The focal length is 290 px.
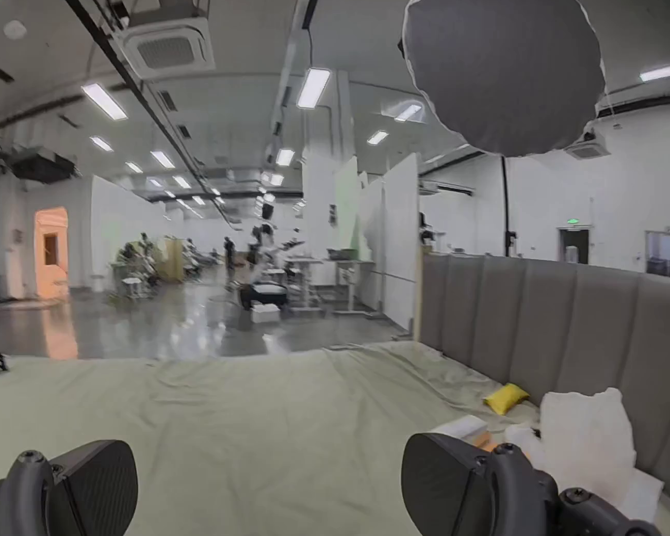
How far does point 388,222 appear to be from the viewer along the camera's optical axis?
343.6 centimetres

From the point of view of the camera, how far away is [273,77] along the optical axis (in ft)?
18.483

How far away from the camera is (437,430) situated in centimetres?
51.0

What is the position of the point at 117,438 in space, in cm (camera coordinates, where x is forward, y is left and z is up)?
(39.4, 41.6, -33.3)

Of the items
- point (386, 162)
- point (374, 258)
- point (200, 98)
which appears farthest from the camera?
point (386, 162)

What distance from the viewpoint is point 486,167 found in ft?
23.804

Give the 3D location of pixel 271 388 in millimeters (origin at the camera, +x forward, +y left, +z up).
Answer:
(717, 161, -318)

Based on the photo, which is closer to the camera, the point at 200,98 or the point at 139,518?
the point at 139,518

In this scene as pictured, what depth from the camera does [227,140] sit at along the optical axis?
713.4 cm

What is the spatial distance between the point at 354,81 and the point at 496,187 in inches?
171.13

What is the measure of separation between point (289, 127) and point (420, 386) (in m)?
7.067

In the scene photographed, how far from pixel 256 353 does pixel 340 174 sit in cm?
317.7

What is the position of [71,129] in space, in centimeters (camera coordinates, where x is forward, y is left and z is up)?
(460.1, 602.5, 368.6)

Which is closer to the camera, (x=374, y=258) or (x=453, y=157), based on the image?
(x=374, y=258)

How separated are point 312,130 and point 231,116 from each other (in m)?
2.261

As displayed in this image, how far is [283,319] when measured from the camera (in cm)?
363.3

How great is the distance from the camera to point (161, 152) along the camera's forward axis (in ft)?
20.281

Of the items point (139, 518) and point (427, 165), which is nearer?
point (139, 518)

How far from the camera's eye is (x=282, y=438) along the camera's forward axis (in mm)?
498

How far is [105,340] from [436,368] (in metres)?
3.322

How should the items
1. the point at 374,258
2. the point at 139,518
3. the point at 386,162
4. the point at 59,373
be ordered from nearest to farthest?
the point at 139,518, the point at 59,373, the point at 374,258, the point at 386,162

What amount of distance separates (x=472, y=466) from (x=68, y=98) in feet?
19.322

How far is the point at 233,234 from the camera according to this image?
6847 millimetres
